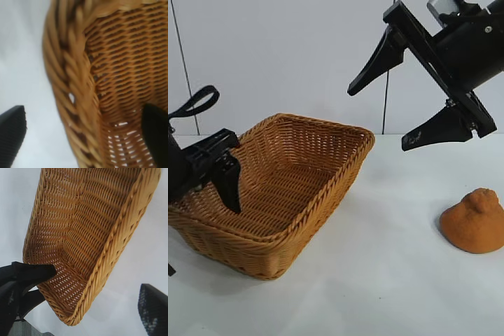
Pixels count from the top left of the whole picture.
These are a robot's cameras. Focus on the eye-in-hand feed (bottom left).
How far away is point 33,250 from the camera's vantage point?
0.352 m

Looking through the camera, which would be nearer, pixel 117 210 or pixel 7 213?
pixel 117 210

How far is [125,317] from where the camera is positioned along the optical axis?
296mm

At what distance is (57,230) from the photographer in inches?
14.33

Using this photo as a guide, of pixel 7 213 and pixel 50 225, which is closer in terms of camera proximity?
pixel 50 225

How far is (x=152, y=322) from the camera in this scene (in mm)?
105

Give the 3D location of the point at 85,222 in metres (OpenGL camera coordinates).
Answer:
(0.004, 0.057, -0.338)

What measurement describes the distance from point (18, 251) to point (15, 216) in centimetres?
10.8

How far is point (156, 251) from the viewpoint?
255mm

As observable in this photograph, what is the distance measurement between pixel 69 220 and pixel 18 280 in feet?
0.545

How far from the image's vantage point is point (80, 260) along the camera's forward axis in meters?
0.352

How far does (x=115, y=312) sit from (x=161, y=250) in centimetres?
13.1

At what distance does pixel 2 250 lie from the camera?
628 millimetres

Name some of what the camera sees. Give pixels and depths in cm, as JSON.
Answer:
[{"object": "basket", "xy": [81, 230], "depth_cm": 34.6}]

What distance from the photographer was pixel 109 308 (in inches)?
12.42

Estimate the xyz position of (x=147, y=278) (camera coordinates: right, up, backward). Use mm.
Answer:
(93, -39, -267)

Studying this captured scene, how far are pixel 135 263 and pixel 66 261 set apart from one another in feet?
0.505
